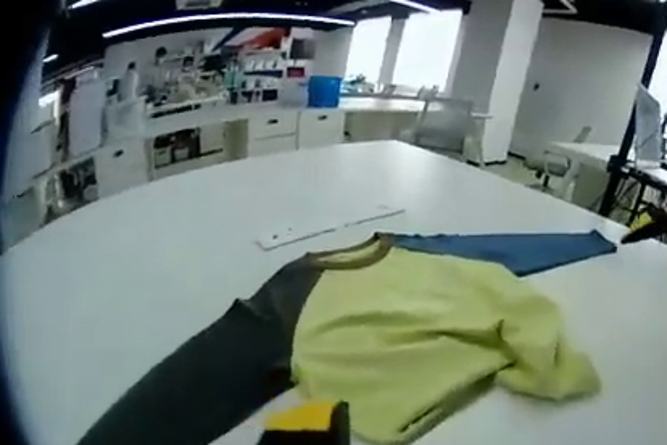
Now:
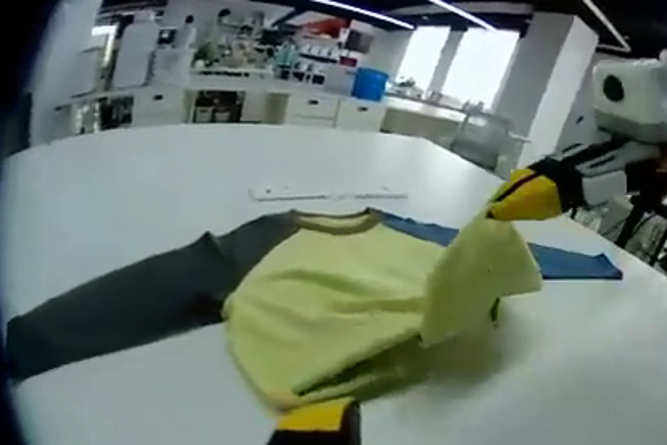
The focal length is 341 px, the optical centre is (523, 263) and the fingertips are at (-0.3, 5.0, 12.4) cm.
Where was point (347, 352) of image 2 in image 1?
[427, 382]
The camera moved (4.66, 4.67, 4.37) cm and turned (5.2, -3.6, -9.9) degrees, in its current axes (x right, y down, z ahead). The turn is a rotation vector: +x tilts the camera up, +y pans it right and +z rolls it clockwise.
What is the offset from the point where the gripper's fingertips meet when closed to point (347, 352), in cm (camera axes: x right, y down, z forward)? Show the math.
Same point in image 1: (427, 382)
Lens distortion: too large to triangulate
Estimated depth ≈ 23.1 cm
Right of the camera ≈ -13.6 cm
Down from the camera ≈ 6.8 cm
From the fingertips = (right, down, depth) − fingertips = (-13.6, 6.8, 23.1) − (-0.3, 5.0, 12.4) = (-13.3, 1.8, 10.7) cm
Between the fingers? no
